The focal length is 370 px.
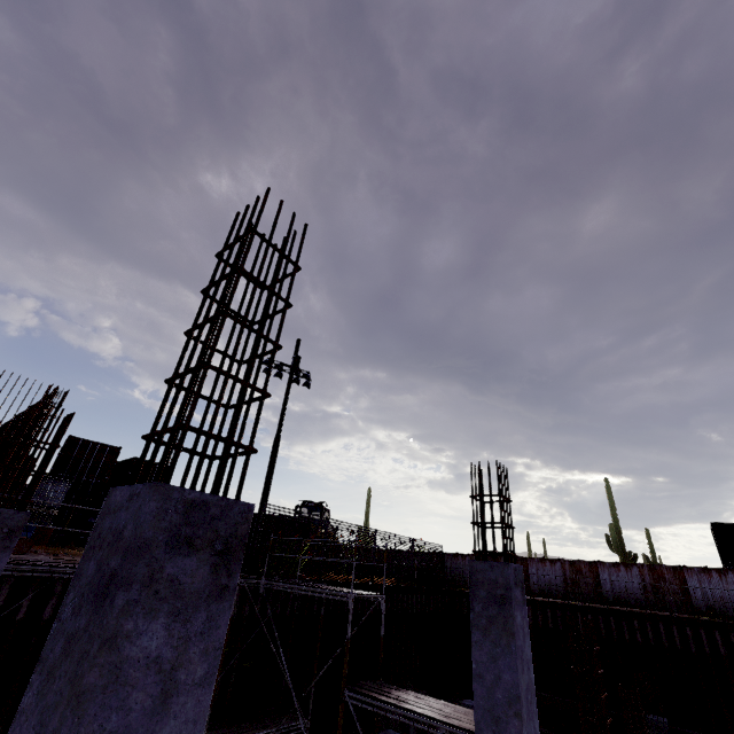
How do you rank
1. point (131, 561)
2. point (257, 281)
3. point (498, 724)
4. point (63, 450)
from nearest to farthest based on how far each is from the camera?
point (131, 561) → point (257, 281) → point (498, 724) → point (63, 450)

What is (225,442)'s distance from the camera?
2.22 meters

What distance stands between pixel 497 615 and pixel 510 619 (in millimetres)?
184

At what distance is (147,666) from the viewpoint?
5.34ft

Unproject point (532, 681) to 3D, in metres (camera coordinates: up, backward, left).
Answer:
(-4.16, -4.85, -2.19)

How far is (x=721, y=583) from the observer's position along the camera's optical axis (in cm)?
1856

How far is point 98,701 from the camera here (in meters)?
1.47

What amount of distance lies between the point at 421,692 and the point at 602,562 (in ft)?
41.4

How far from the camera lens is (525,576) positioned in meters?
23.8

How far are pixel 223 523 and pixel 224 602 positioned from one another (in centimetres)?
39

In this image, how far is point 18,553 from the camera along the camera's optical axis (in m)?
11.0

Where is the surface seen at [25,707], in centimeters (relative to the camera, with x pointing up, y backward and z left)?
(-154, -166, 155)

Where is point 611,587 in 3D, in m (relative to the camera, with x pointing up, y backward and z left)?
(-12.64, -21.02, -14.02)

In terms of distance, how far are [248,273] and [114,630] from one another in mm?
2128

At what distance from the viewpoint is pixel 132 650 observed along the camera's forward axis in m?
1.60

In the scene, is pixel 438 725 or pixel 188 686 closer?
pixel 188 686

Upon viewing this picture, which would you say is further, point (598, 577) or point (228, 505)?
point (598, 577)

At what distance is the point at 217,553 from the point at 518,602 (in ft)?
15.9

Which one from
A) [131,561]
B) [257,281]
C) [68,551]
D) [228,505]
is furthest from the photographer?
[68,551]

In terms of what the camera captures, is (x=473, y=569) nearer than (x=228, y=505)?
No

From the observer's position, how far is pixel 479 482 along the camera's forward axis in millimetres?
5973

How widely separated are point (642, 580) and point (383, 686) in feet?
61.7

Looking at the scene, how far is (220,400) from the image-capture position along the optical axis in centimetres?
229
